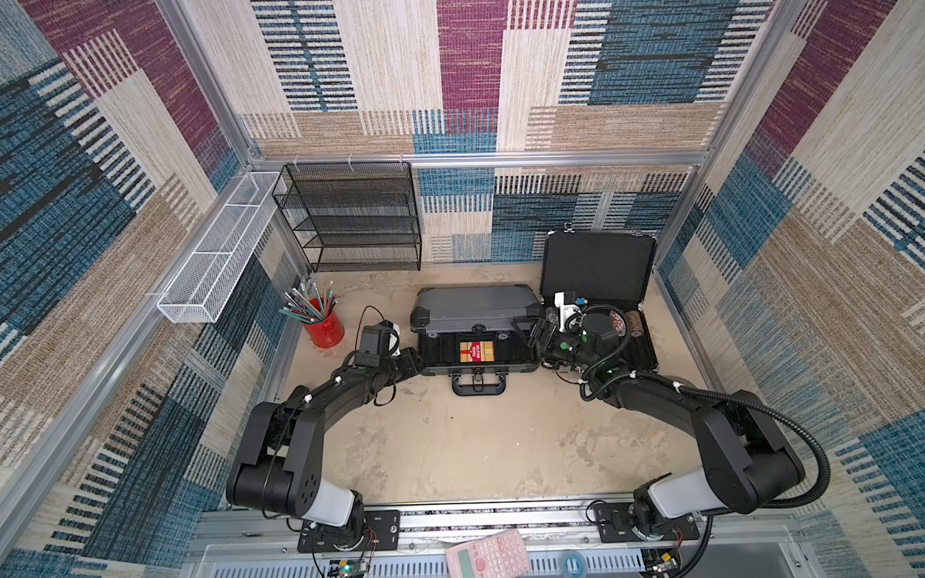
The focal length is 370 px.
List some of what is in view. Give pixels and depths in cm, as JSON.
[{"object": "black mesh shelf rack", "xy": [346, 216], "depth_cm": 112.1}, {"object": "brown poker chip stack", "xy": [635, 328], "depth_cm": 101.3}, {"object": "red metal pencil bucket", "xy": [328, 332], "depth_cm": 97.9}]
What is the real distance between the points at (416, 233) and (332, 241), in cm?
27.6
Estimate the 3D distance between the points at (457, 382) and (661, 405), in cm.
50.0
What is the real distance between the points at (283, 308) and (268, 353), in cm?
20.2
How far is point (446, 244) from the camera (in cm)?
121.2
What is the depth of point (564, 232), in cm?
99.6
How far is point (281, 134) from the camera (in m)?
0.910
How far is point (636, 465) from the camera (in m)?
0.832
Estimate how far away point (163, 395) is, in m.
0.680
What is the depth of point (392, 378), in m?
0.798
